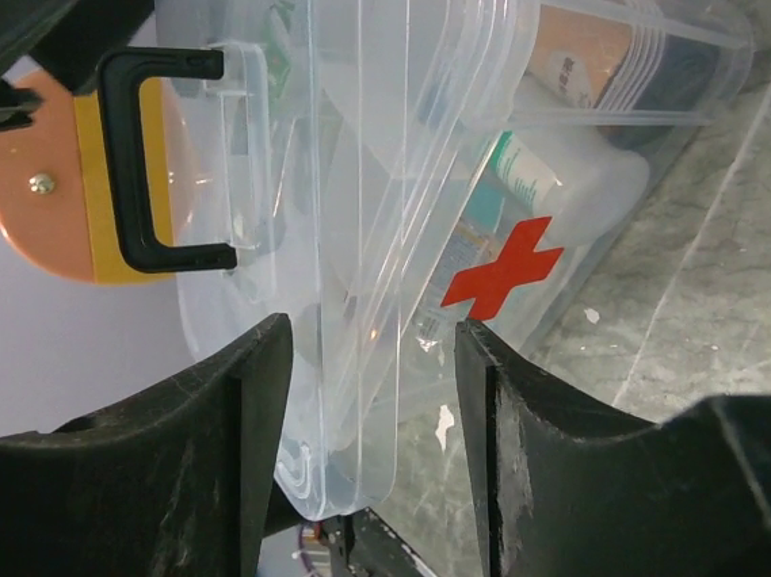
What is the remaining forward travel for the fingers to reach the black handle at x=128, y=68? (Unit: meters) I'd say 0.081 meters.
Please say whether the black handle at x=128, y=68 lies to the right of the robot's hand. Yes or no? No.
